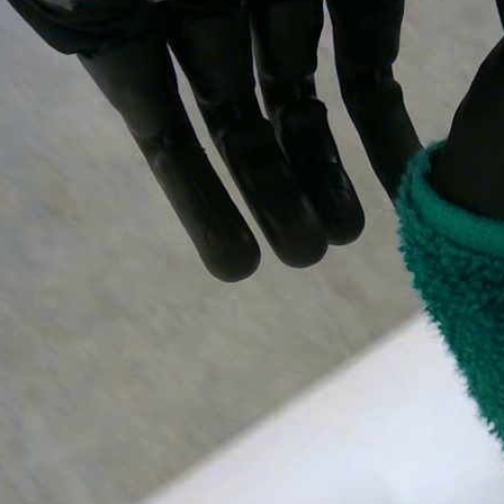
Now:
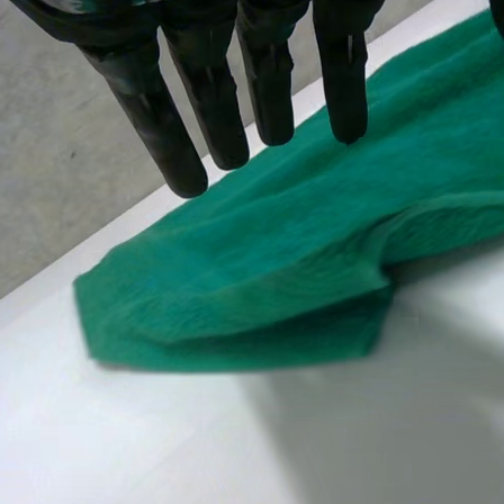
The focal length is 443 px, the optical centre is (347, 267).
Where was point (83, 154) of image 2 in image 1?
[219, 375]
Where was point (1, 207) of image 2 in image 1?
[139, 425]
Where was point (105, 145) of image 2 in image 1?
[239, 366]
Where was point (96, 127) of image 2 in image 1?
[234, 350]
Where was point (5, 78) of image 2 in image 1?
[169, 310]
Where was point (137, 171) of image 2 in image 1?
[263, 390]
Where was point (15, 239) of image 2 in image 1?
[143, 456]
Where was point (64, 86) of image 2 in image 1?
[214, 314]
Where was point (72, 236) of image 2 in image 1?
[194, 455]
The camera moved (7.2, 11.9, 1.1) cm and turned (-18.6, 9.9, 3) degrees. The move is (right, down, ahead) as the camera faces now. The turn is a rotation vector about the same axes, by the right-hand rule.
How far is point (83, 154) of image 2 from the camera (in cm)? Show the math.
Match in image 1: (219, 375)
Lens distortion: small
With the camera's turn undone = (219, 375) rotated by (18.6, -9.9, -3) degrees = (138, 240)
Disparity in y = 240 − 154 = 86 px
Pixels from centre = 240 − 267 = -27 px
Depth = (focal length × move down − pixels from centre × move ahead) / disparity = (443 × 11.9 − (-27) × 1.1) / 86 = (5271.7 − (-29.7)) / 86 = 5301.4 / 86 = 61.6 cm
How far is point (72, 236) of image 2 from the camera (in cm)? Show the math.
Match in image 1: (194, 455)
Lens distortion: small
With the camera's turn undone = (194, 455) rotated by (18.6, -9.9, -3) degrees = (126, 318)
Disparity in y = 318 − 236 = 82 px
Pixels from centre = 318 − 267 = 51 px
Depth = (focal length × move down − pixels from centre × move ahead) / disparity = (443 × 11.9 − 51 × 1.1) / 82 = (5271.7 − 56.1) / 82 = 5215.6 / 82 = 63.6 cm
